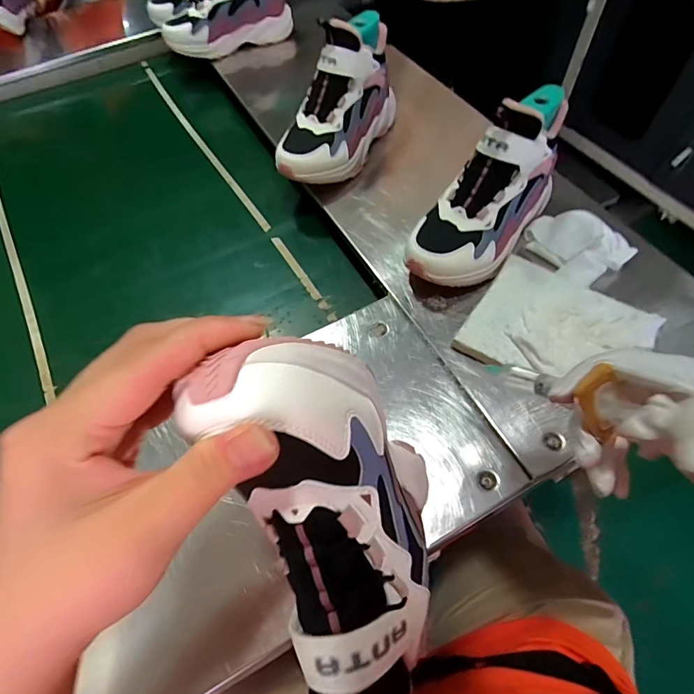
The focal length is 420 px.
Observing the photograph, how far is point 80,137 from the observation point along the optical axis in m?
0.897

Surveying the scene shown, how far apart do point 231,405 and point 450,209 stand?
36.6cm

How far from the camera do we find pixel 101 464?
0.466ft

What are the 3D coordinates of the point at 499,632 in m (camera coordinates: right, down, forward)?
(0.159, 0.297, 0.436)

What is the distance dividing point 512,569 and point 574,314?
335 mm

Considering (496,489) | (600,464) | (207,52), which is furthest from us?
(207,52)

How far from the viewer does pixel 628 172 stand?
5.012 feet

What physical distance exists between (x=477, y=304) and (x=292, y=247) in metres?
0.258

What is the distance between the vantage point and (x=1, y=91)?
0.798 metres

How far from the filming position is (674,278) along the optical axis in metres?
0.453

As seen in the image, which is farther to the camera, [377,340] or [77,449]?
[377,340]

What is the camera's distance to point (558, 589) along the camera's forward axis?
0.494m

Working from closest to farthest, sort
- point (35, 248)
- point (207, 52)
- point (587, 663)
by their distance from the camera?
point (587, 663) → point (207, 52) → point (35, 248)

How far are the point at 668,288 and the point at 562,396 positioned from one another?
0.329m

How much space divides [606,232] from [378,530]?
415 mm

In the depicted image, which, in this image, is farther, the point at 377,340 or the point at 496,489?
the point at 377,340

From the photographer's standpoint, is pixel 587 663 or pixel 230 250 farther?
pixel 230 250

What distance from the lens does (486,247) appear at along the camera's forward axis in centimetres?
43.6

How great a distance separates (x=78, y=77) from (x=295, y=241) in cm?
67.0

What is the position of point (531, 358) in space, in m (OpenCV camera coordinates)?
(0.174, 0.011, 0.395)

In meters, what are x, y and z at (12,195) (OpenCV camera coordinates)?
(-0.706, -0.319, 0.885)

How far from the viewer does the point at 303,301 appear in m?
0.513

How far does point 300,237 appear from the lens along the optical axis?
56.9cm
